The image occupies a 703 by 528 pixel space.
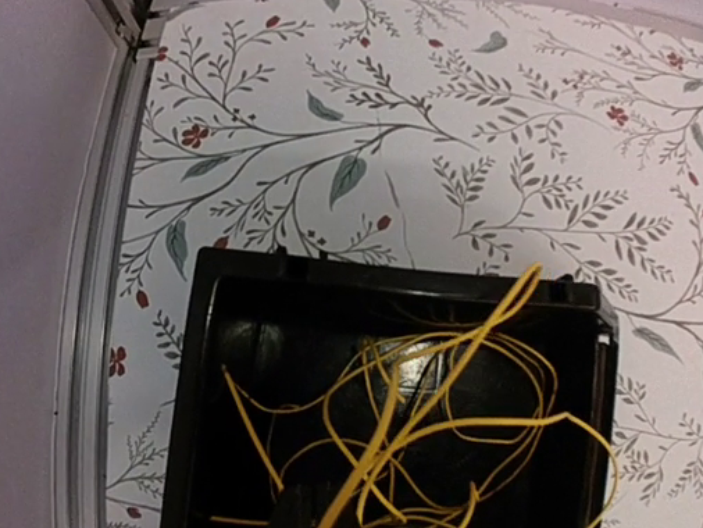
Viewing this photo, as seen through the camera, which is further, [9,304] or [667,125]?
[667,125]

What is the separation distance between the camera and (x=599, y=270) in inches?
9.30

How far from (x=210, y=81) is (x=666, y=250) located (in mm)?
291

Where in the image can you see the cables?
[427, 406]

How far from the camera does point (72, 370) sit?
26.0 centimetres

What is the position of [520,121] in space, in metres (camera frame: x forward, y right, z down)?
(0.258, 0.100, -0.083)

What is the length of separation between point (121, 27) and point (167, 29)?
0.067 metres

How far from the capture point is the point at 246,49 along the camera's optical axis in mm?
269

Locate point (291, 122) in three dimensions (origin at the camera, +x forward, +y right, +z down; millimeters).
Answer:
(256, -33, -79)

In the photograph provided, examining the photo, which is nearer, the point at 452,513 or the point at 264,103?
the point at 452,513

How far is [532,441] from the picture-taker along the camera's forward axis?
0.209m

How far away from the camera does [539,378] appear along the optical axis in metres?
0.214

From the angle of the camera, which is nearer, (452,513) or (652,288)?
(452,513)

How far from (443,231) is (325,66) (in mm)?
121

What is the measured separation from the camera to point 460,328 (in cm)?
19.2

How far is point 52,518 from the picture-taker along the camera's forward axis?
23.4 centimetres

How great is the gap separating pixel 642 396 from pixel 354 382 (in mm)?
159

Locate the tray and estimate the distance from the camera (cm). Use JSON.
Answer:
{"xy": [184, 467], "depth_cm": 13.6}

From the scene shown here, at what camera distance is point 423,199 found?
245 millimetres
